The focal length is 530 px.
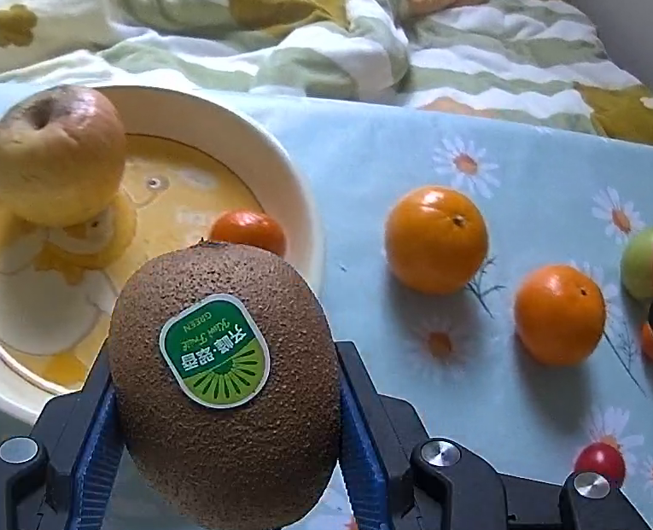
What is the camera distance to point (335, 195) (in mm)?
316

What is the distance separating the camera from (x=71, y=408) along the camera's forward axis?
87 mm

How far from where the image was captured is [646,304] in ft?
1.115

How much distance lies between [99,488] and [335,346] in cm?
5.9

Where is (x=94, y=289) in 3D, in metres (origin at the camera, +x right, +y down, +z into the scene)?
(-0.112, 0.013, 0.239)

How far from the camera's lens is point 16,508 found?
0.064 m

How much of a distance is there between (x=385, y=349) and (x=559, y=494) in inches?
7.61

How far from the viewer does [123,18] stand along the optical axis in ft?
1.982

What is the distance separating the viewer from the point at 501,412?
0.269m

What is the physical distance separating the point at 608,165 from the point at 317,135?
0.877 feet

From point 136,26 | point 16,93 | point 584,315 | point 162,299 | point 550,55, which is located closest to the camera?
point 162,299

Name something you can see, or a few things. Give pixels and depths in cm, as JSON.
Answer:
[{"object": "kiwi", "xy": [227, 380], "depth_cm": 9.2}, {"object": "apple", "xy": [61, 154], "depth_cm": 20.4}]

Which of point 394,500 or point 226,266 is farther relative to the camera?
point 226,266

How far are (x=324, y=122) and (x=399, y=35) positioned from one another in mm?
446

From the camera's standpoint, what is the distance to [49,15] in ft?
1.816

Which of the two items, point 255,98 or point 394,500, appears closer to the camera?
point 394,500

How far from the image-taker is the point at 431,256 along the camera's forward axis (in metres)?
0.263

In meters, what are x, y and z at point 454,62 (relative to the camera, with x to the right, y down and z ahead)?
(0.208, -0.307, 0.763)
